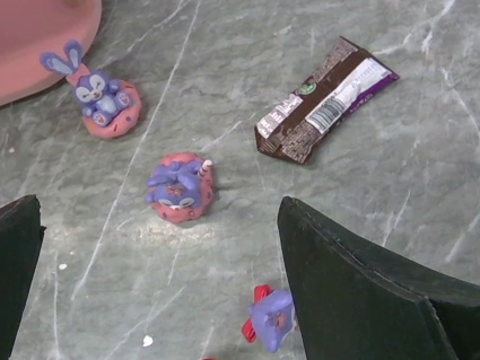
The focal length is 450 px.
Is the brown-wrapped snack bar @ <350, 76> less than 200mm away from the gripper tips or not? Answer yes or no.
no
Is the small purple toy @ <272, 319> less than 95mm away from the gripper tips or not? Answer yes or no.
no
